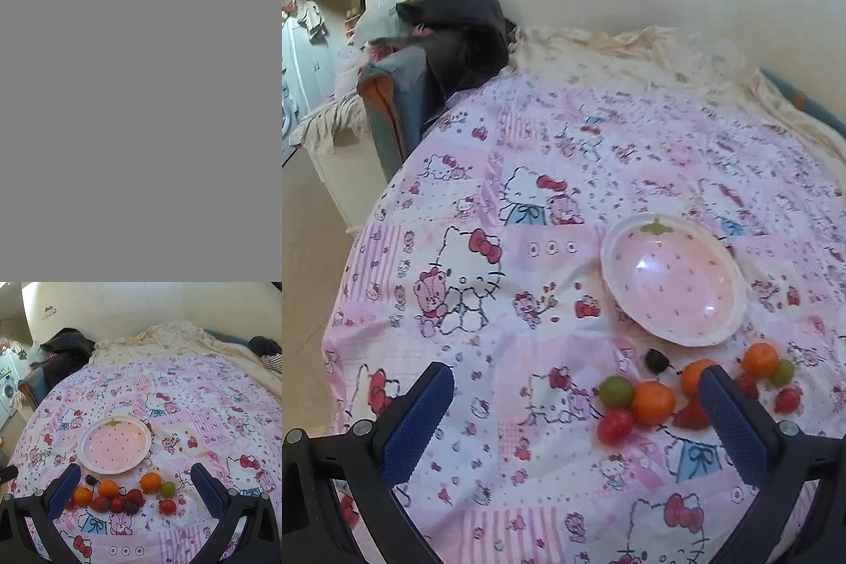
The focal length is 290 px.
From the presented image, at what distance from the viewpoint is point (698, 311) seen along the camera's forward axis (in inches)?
12.87

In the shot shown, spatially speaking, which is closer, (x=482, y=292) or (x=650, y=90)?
(x=482, y=292)

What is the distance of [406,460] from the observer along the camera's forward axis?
2.55 inches

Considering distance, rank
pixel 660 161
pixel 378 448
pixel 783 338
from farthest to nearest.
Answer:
pixel 660 161 > pixel 783 338 > pixel 378 448

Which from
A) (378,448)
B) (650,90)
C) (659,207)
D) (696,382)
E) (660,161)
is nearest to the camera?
(378,448)

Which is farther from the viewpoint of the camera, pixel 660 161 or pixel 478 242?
pixel 660 161

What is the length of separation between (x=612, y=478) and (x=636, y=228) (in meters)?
0.30

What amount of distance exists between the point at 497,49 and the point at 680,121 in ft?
2.47

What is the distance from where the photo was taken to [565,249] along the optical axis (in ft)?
1.12

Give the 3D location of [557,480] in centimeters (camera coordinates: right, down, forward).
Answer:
(-0.7, 16.7, 20.1)

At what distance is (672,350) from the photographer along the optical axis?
0.29 meters

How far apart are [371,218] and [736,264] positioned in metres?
0.49

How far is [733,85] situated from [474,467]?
154.6 centimetres

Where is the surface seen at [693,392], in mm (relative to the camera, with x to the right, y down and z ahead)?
(125, 108, 246)

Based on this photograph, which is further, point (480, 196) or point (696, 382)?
point (480, 196)

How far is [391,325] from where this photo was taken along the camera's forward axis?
256 millimetres

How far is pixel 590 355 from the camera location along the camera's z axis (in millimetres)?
273

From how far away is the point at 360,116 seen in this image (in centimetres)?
47.9

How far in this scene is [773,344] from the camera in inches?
11.14

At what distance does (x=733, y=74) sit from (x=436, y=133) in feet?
4.52

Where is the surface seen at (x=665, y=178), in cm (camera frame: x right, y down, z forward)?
(17.4, -18.0, 45.5)

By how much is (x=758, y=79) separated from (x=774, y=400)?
143.5 cm

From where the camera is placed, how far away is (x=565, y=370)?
0.850 feet
